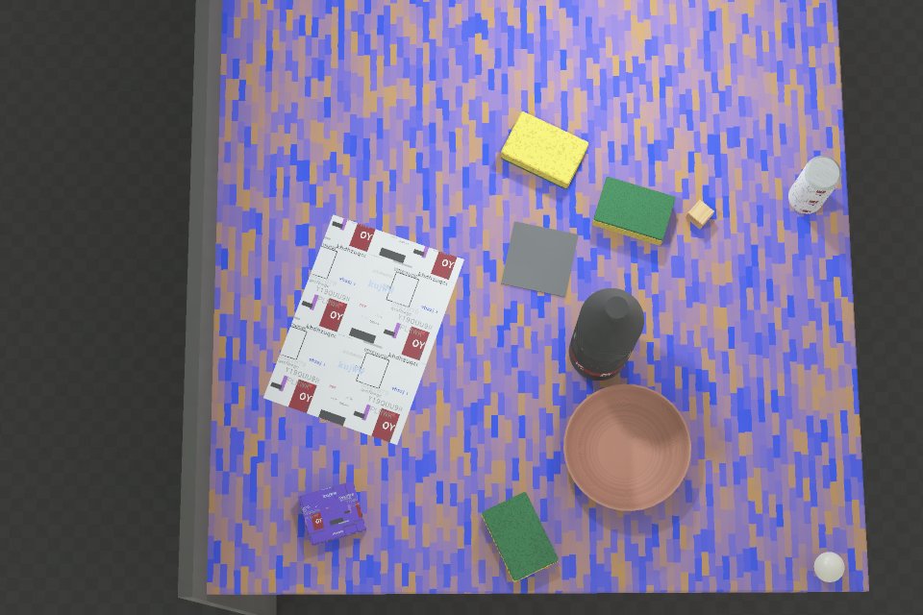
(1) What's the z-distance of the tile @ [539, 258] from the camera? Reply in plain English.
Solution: 2.53 m or so.
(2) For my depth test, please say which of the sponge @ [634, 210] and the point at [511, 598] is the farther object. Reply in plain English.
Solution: The point at [511, 598] is the farther one.
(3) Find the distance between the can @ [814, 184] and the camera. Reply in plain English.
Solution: It's 2.42 m away.
